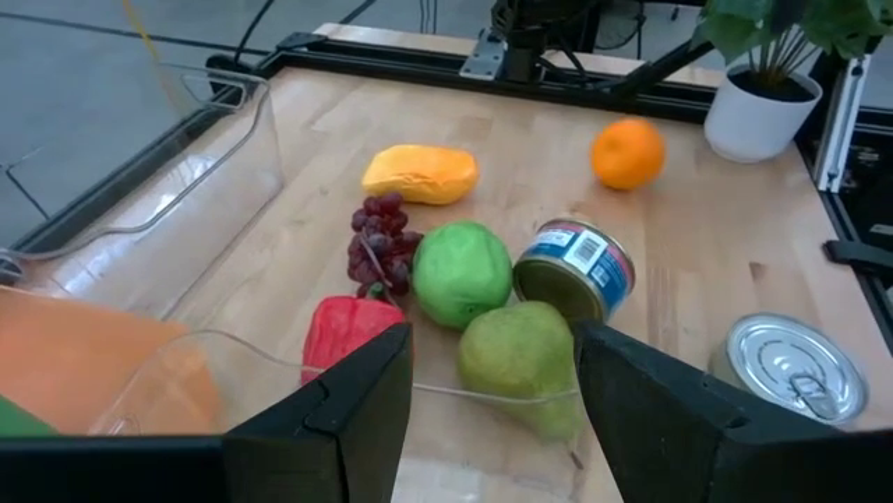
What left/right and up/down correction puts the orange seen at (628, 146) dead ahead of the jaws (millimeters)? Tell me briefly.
Approximately 168 millimetres right and 5 millimetres up.

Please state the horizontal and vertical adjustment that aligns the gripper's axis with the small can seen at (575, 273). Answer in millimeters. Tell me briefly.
Move 74 millimetres right and 60 millimetres down.

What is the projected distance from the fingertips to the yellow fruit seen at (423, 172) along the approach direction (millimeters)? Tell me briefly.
345 millimetres forward.

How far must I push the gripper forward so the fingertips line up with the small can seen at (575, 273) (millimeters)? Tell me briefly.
Approximately 188 millimetres.

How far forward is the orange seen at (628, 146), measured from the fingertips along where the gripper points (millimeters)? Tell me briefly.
About 369 millimetres.

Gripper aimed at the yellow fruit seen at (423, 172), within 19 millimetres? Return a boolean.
false

